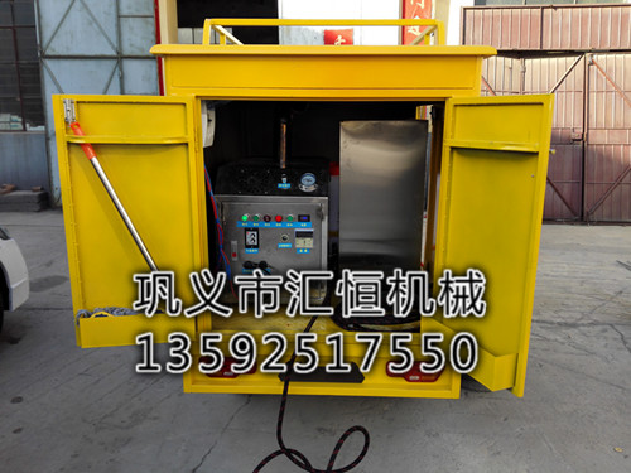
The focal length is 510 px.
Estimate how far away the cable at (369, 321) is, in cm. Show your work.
Endpoints: (331, 317), (419, 326)
True size ≈ 35.8 cm
Size in pixels = sqrt((419 - 331)^2 + (326 - 317)^2) = 88 px
Depth = focal length * true size / size in pixels = 510 * 35.8 / 88 = 207.5 cm
